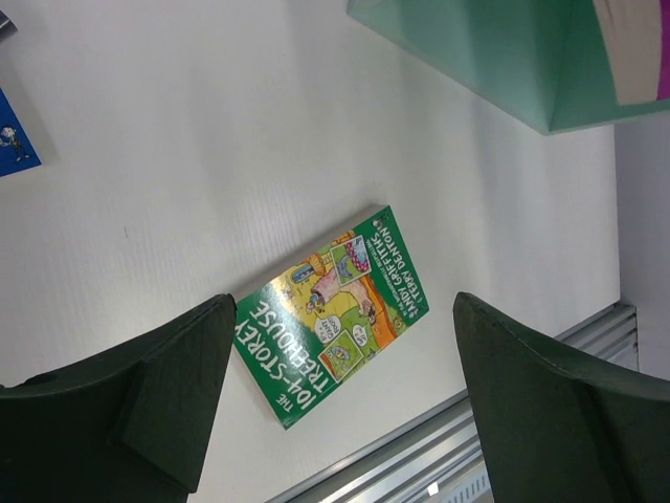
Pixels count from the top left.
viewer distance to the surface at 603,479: 0.06 meters
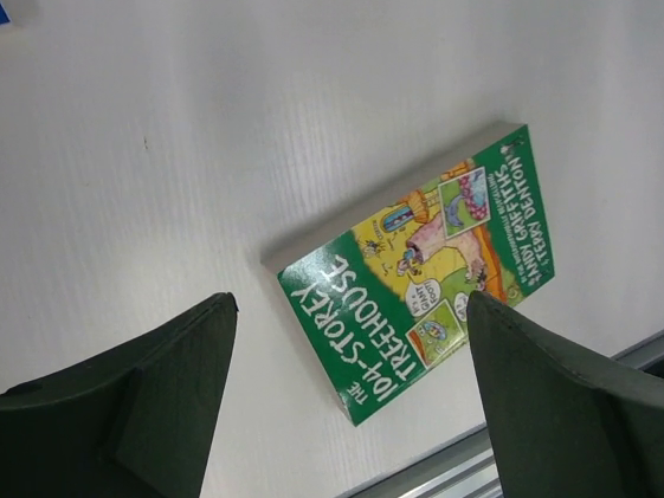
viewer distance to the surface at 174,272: 0.25 meters
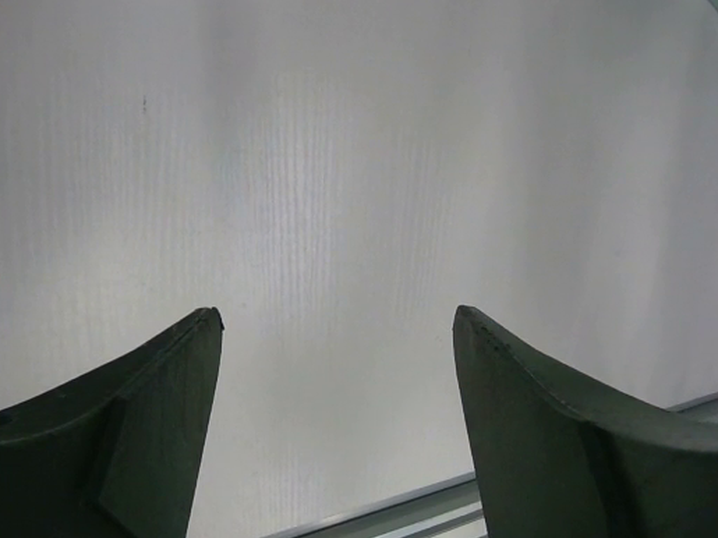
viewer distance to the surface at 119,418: 0.08 meters
